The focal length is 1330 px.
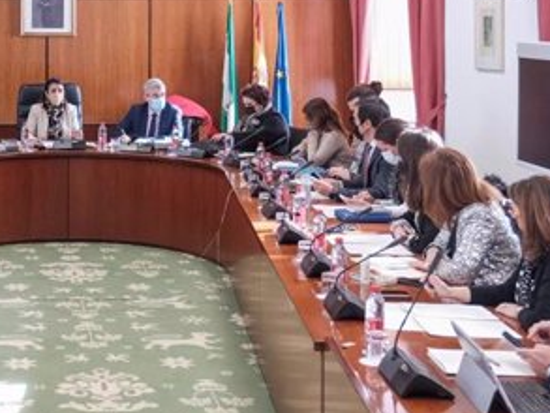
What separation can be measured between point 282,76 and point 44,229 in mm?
2833

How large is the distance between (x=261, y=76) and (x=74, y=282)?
158 inches

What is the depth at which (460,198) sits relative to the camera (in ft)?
16.4

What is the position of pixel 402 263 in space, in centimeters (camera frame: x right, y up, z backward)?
(51, -23, -536)

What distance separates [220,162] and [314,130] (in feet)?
2.60

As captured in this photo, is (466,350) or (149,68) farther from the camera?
(149,68)

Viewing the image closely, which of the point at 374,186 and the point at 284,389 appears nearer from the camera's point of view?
the point at 284,389

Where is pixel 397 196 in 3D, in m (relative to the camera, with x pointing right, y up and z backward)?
(0.64, 0.05, -7.08)

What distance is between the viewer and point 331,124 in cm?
851

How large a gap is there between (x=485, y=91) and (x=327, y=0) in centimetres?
345

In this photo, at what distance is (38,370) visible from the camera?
20.0 feet

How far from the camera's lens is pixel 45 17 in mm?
11729

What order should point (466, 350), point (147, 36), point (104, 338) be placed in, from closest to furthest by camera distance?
point (466, 350)
point (104, 338)
point (147, 36)

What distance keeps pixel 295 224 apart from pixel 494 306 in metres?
1.86

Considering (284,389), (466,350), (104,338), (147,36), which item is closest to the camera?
(466,350)

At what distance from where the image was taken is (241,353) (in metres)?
6.55

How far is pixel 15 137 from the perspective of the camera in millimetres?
11861

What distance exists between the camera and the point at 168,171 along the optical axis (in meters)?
9.50

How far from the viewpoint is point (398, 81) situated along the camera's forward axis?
12.2 meters

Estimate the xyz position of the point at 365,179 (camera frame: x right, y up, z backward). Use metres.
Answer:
(0.51, 0.15, -7.62)

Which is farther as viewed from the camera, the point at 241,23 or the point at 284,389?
the point at 241,23

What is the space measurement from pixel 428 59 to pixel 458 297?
5.38 metres

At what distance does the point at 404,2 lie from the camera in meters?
11.9
